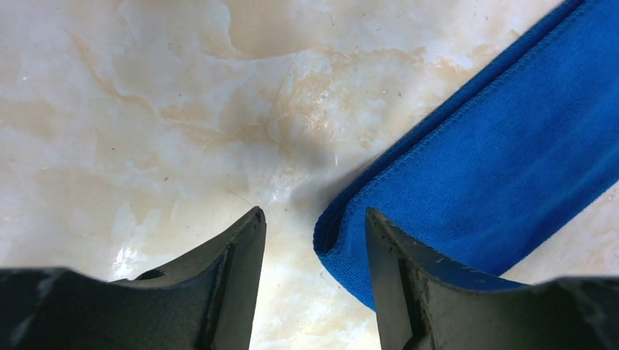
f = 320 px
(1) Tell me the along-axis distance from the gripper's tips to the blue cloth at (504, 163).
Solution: 53 millimetres
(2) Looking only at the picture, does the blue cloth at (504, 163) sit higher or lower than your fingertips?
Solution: Higher
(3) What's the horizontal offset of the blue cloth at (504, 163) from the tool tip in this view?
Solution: Right by 121 millimetres
